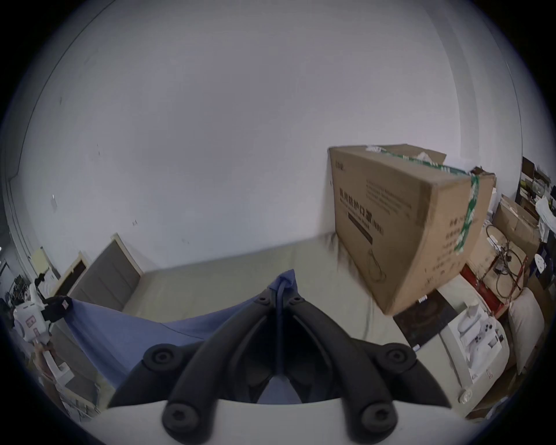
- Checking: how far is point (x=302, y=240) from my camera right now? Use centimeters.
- 98.7cm
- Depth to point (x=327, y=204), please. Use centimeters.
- 89.3cm
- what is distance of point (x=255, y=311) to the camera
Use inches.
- 3.1in
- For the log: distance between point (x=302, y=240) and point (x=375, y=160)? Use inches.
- 26.0in
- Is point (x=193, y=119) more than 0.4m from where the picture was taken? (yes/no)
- Yes
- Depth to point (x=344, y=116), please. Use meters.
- 0.662m
